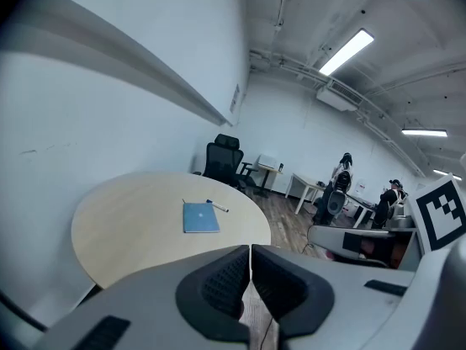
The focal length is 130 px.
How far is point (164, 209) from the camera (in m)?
0.54
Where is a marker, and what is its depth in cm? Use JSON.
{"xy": [218, 206], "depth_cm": 71.5}
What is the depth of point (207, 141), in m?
2.15
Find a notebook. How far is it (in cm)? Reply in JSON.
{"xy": [202, 218], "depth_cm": 57.7}
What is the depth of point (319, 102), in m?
3.10
